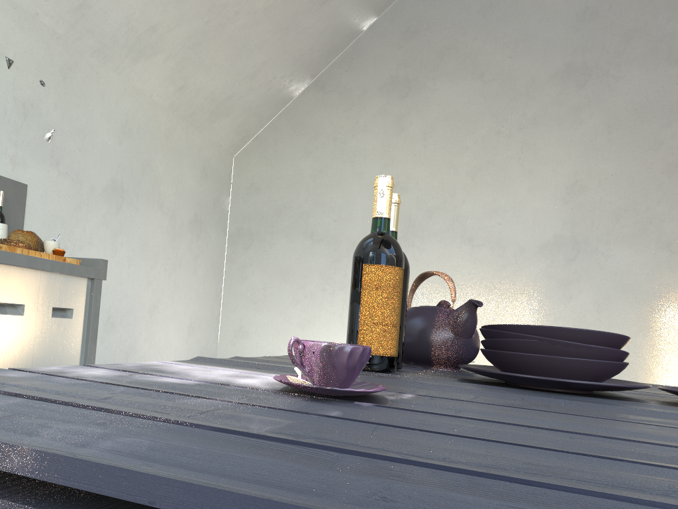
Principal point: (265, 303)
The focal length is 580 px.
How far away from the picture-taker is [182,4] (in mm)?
3562

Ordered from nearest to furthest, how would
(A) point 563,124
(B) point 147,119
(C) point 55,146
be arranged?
(C) point 55,146 → (B) point 147,119 → (A) point 563,124

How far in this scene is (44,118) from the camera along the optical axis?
3156mm

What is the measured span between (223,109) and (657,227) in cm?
329

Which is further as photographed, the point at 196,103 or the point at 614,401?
the point at 196,103

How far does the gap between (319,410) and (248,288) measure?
15.4 ft

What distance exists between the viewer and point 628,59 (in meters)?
4.18

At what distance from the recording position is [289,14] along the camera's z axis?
420cm

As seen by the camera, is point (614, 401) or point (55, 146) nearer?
point (614, 401)

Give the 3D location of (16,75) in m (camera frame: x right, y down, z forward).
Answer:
(-1.27, -1.17, 2.96)

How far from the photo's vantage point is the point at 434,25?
15.5 ft

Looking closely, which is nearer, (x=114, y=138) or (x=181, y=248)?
(x=114, y=138)

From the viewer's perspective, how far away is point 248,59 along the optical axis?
4.34 metres

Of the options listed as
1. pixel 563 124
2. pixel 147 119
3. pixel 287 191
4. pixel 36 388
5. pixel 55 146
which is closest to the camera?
pixel 36 388

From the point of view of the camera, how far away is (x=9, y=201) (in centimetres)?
296

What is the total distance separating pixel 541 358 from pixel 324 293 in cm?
402

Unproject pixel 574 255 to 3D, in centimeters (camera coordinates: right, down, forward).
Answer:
(225, -35, 423)

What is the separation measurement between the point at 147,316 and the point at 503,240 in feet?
8.99

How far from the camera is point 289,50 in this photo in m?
4.53

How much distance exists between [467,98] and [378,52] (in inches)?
33.8

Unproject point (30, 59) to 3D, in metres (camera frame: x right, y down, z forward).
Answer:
(-1.23, -1.28, 3.04)

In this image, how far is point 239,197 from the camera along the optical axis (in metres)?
5.28

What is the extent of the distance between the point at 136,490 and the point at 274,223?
4949 millimetres
